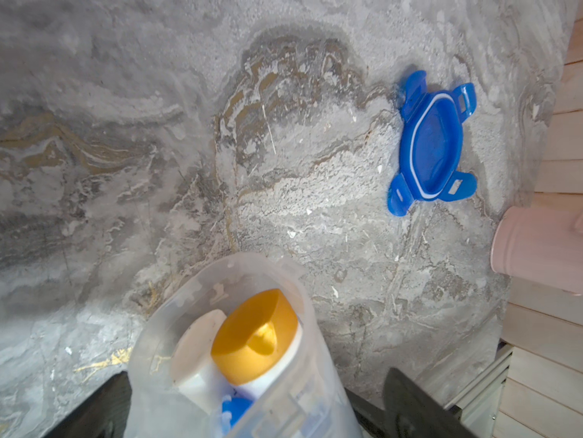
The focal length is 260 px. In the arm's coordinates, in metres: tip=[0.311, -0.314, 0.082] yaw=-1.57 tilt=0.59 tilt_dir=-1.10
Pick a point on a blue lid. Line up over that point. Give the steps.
Blue lid: pixel (434, 114)
Going straight down, the gripper lands at: (199, 307)
Error right in the image ≈ 0.210 m
Error up in the image ≈ 0.117 m
Image right, in the arm's axes = (cos(yaw), sin(yaw)) = (cos(-1.57), sin(-1.57)) = (0.001, -1.000)
Image up, in the arm's axes = (-sin(yaw), cos(yaw)) = (1.000, 0.001)
Move = error right * image right + error up * image up = 0.210 * (0.001, -1.000) + 0.117 * (1.000, 0.001) = (0.117, -0.210) m
Goal = tip + move = (0.311, -0.314) + (0.117, -0.210) = (0.428, -0.524) m
Distance to move = sqrt(0.117^2 + (-0.210)^2) = 0.240 m
Lined up to begin with (within 0.02 m)? 0.240 >= 0.02, so no
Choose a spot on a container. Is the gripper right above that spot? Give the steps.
Container: pixel (549, 254)
Going straight down, the gripper lands at: (199, 307)
Error right in the image ≈ 0.395 m
Error up in the image ≈ -0.015 m, after correcting for the viewing angle (in raw pixels, the point is above the landing spot)
Image right, in the arm's axes = (cos(yaw), sin(yaw)) = (cos(-1.57), sin(-1.57)) = (0.001, -1.000)
Image up, in the arm's axes = (-sin(yaw), cos(yaw)) = (1.000, 0.001)
Move = error right * image right + error up * image up = 0.395 * (0.001, -1.000) + (-0.015) * (1.000, 0.001) = (-0.015, -0.395) m
Goal = tip + move = (0.311, -0.314) + (-0.015, -0.395) = (0.296, -0.709) m
Distance to move = sqrt((-0.015)^2 + (-0.395)^2) = 0.395 m
Lined up (within 0.02 m)? 0.395 >= 0.02, so no
